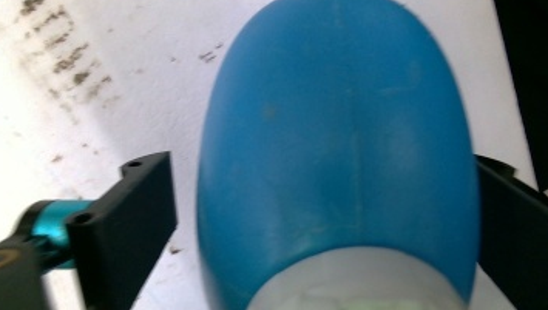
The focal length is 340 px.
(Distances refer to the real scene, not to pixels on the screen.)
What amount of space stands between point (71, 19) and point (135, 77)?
4.6cm

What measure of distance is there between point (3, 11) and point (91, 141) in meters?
0.085

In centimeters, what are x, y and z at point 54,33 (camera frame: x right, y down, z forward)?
(-12.9, -7.2, 20.0)

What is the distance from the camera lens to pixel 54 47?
20.2cm

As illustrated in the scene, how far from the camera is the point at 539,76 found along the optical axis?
30.1 centimetres

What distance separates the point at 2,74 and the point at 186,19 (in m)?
0.120

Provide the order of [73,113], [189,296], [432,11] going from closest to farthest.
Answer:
[432,11], [73,113], [189,296]

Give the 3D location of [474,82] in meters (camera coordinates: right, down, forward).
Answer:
(0.126, -0.045, 0.207)

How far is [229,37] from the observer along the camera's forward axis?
200 mm

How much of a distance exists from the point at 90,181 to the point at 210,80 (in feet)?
0.366

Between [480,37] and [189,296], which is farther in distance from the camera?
[189,296]

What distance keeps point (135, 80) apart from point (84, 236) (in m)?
0.160

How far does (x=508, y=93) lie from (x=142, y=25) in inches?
9.01

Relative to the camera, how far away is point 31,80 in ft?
0.688

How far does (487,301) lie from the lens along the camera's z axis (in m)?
0.267

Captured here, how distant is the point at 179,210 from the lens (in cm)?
24.1

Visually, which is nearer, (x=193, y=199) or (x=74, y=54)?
(x=74, y=54)

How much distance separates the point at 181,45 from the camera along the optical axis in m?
0.202

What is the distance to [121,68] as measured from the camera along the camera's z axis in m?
0.206

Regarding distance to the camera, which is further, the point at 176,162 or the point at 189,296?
the point at 189,296

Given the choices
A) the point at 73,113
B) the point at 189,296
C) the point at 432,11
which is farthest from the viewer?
the point at 189,296

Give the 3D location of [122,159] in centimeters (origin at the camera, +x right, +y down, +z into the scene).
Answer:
(-10.2, 0.3, 22.7)

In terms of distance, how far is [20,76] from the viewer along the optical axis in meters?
0.209
